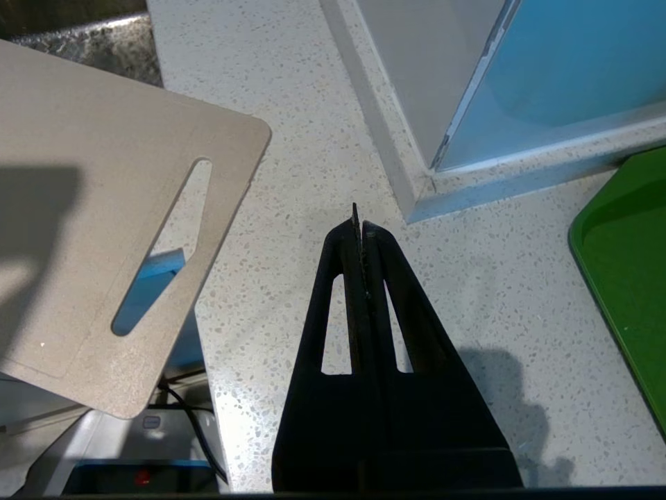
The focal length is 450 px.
What is the distance between the camera and pixel (526, 417)?
12.4 inches
Estimate depth: pixel (544, 174).
14.6 inches
What's farther from the viewpoint: pixel (128, 407) or pixel (584, 205)?
pixel (584, 205)
